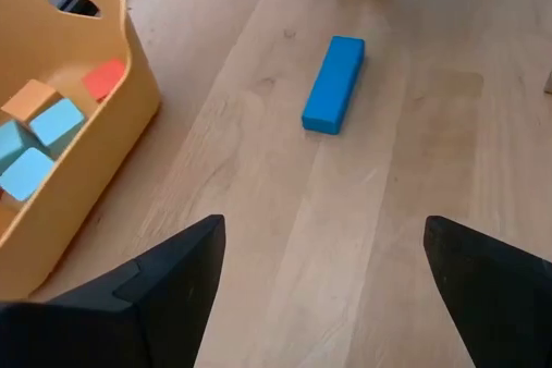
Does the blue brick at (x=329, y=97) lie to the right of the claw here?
yes
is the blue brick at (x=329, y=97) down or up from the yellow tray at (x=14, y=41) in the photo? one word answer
down
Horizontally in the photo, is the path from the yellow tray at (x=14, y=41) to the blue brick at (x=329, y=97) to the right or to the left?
right
